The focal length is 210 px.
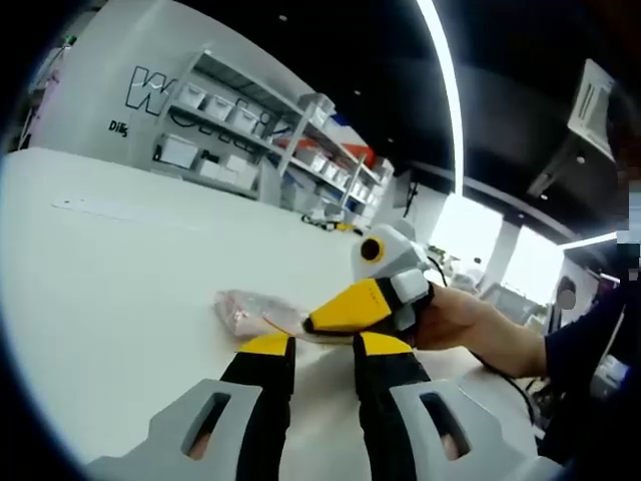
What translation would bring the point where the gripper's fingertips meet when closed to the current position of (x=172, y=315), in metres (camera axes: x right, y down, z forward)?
(-0.119, 0.008, 0.005)

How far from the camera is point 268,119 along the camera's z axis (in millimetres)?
2545

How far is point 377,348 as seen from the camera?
8.6 centimetres

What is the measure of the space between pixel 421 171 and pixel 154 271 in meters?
5.437

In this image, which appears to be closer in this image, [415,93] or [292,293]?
[292,293]

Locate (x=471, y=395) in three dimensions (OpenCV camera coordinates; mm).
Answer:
(171, 180, 154)

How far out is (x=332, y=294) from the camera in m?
0.324

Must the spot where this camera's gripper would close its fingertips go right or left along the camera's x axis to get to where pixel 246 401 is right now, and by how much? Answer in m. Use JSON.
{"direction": "left", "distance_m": 0.023}

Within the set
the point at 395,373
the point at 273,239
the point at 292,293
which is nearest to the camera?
the point at 395,373

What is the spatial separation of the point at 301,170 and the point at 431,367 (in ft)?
10.240

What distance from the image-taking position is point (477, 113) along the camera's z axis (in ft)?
6.378

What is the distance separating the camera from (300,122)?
7.220 feet

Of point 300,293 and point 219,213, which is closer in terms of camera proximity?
point 300,293

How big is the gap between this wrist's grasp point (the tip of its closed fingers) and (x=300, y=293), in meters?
0.162

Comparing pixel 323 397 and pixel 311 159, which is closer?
pixel 323 397

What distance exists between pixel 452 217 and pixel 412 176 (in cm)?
338.8

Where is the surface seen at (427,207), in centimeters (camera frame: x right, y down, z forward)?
(247.9, -82.9, 470.3)

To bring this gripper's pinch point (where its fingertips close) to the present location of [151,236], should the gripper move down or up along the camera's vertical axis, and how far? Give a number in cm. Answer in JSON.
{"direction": "up", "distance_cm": 5.7}

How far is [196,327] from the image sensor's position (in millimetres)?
134

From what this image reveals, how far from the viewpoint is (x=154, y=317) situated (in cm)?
11.5

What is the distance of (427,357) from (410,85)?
312.0cm

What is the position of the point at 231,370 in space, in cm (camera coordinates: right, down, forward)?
(-3.8, 5.2, 6.9)

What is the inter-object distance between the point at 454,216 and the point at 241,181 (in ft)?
14.908

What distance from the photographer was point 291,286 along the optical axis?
29.2cm

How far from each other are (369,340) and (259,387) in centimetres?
5.5

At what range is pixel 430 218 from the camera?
15.234 ft

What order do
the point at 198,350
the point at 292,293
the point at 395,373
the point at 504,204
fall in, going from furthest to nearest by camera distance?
the point at 504,204
the point at 292,293
the point at 198,350
the point at 395,373
